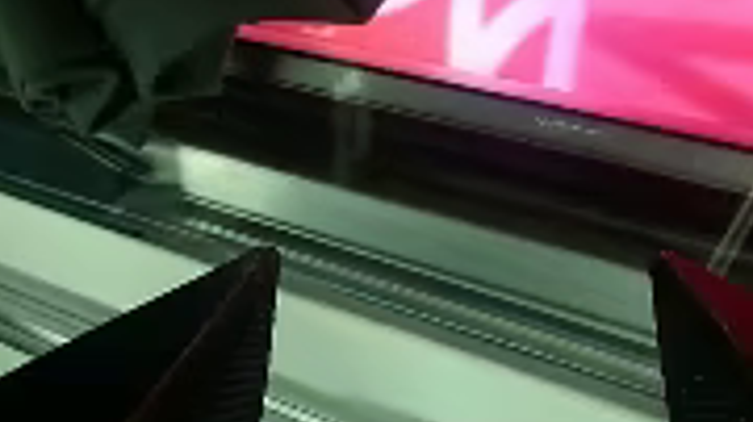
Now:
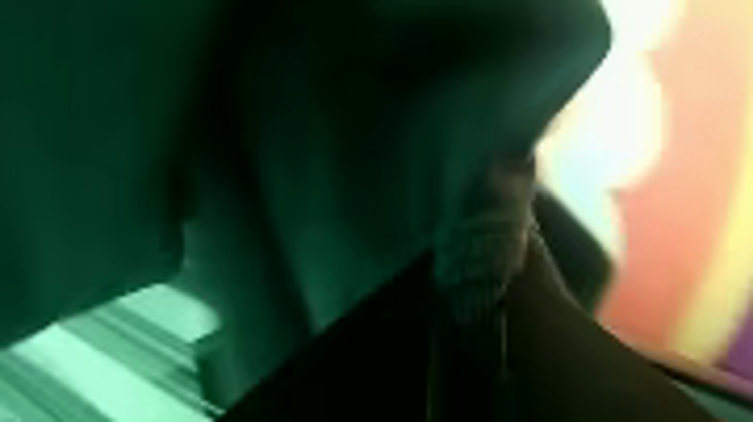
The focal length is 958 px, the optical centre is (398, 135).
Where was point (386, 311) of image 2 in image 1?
on the gripper
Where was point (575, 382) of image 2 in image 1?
on the gripper
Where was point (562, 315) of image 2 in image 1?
on the gripper
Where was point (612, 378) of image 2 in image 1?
on the gripper
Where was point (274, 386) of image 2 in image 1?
on the gripper
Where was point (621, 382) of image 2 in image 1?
on the gripper
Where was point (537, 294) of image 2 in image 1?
on the gripper
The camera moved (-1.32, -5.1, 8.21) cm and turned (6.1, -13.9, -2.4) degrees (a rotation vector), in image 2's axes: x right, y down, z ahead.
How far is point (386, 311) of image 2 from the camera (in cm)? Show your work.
Match in image 1: it moves with the camera, so can't triangulate
Depth by eye ≈ 13.2 cm
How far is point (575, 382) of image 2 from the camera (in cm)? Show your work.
Match in image 1: it moves with the camera, so can't triangulate
Depth by eye ≈ 11.1 cm
